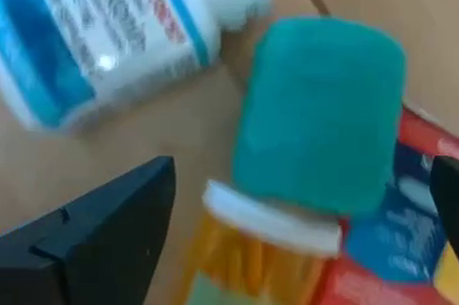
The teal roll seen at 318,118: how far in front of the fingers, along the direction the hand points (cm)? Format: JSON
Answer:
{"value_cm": 1.7}
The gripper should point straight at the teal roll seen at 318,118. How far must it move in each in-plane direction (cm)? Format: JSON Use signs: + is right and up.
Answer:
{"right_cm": 0.2, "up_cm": 1.1}
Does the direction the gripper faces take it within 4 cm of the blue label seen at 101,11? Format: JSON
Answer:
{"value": false}
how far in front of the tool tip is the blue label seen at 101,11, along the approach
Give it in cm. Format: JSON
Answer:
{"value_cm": 2.5}
